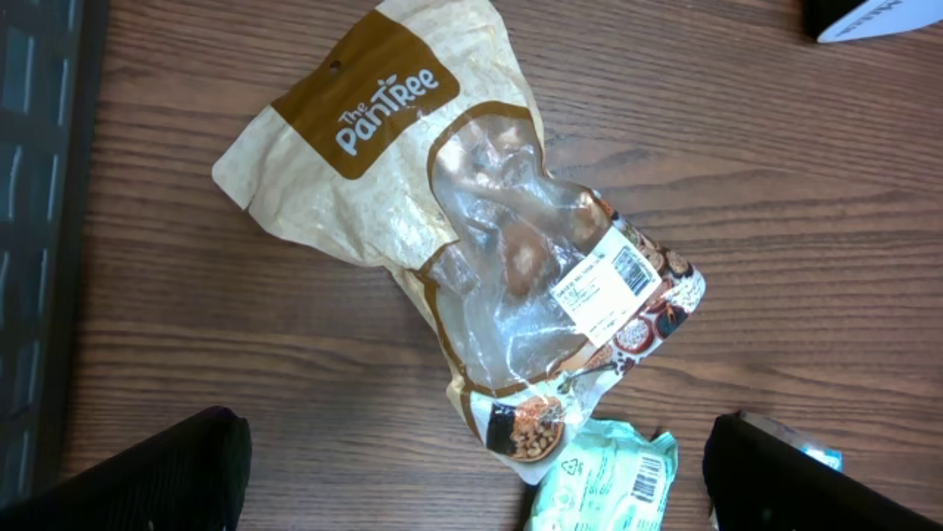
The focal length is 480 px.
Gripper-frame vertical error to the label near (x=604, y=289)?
Move 1.6 in down.
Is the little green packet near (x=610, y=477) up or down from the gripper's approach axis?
Go down.
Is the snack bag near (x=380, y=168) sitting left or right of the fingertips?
Left, no doubt.
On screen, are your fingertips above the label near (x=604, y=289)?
No.
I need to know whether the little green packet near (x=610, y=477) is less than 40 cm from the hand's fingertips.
yes
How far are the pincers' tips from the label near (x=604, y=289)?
My estimate: 6.0 in.
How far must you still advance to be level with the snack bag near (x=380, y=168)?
5.0 in from the fingertips.
